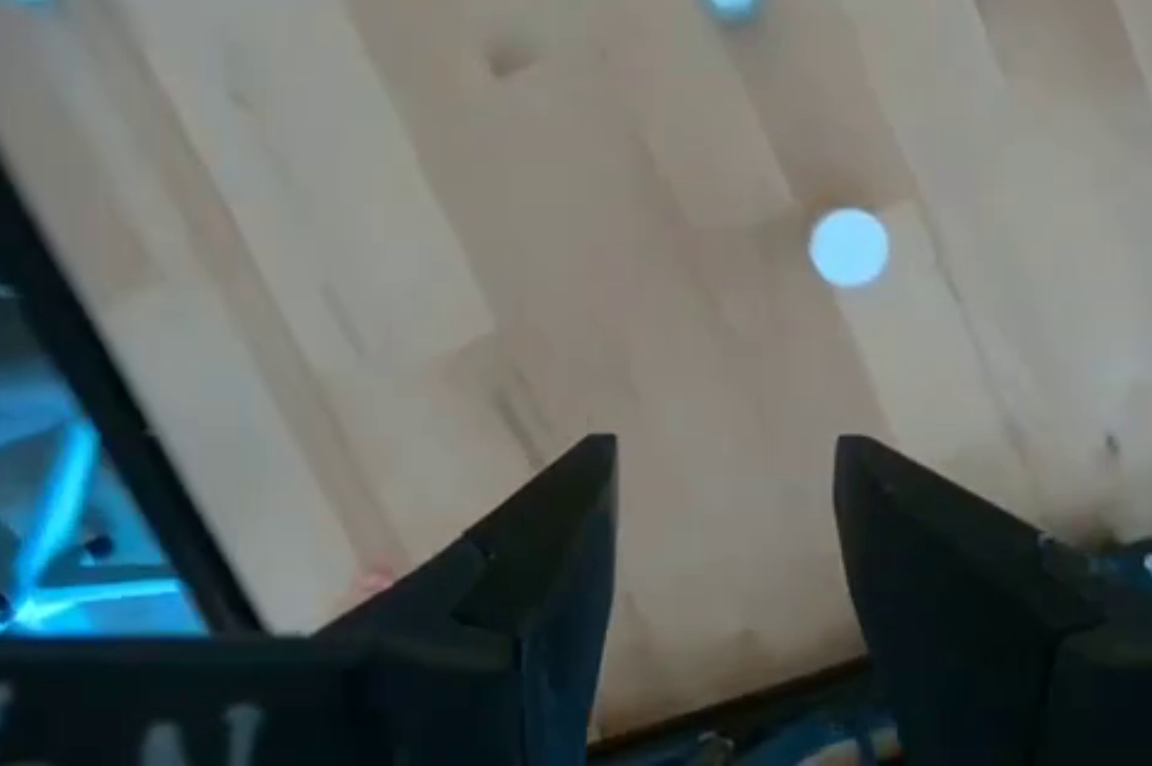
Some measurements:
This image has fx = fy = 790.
The white cap at column 850, row 241 is roughly 25mm across.
